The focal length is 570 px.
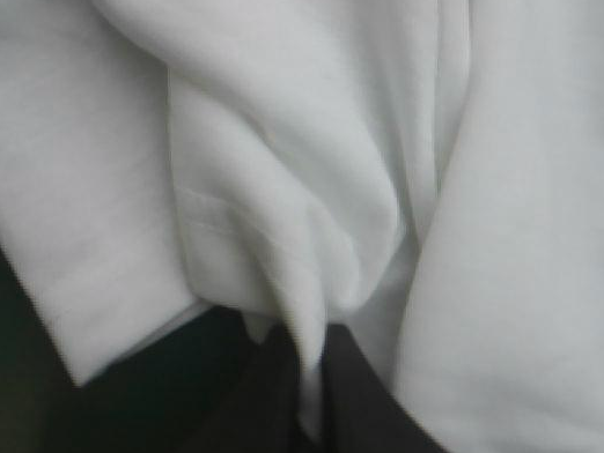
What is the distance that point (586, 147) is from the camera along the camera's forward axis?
13.5cm

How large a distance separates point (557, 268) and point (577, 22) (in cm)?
6.0

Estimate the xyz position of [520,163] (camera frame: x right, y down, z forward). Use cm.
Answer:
(4.9, -1.4, 12.9)

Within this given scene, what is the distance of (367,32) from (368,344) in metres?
0.067

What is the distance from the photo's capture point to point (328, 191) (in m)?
0.120

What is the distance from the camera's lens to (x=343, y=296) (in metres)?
0.121

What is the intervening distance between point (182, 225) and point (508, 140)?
7.5 cm

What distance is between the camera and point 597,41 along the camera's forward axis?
137 millimetres

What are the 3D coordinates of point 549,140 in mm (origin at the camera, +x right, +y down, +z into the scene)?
(57, -20, 133)

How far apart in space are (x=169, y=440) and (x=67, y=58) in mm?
84

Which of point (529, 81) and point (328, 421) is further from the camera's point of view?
point (529, 81)

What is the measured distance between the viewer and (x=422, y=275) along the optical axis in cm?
12.3

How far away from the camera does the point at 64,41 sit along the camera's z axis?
0.123 metres

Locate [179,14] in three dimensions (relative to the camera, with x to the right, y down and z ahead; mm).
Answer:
(-24, -43, 115)

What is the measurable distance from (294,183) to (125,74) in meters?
0.044

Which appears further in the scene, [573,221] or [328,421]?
[573,221]

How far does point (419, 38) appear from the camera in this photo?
0.122 metres

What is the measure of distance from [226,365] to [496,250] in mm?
64

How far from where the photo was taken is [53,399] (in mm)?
120

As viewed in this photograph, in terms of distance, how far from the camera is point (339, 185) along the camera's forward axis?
12.0 cm
